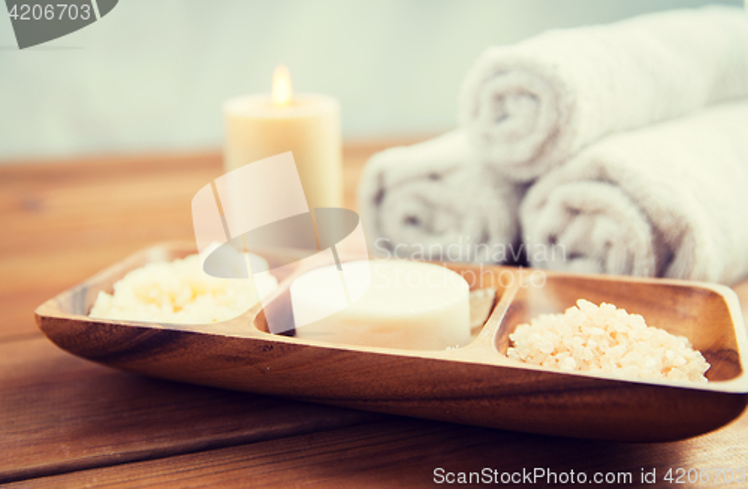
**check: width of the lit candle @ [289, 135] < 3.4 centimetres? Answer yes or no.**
no

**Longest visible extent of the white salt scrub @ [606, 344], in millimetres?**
83 millimetres

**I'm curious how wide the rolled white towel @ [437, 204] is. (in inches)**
3.7 inches

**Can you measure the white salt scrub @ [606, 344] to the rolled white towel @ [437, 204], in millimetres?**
181 millimetres

